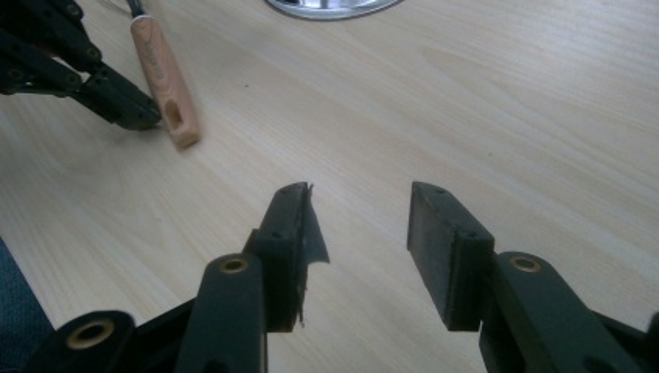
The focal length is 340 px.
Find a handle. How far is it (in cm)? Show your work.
Position in the image: (165, 76)
Edges: (150, 86), (179, 75)
Span in pixels = √((179 - 150)² + (86 - 75)²) = 31 px
True span ≈ 2.0 cm
Distance from the camera = focal length × true span / span in pixels = 340 × 2.0 / 31 = 21.9 cm
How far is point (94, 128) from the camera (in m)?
0.232
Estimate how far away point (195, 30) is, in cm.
26.6
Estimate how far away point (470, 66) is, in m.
0.210
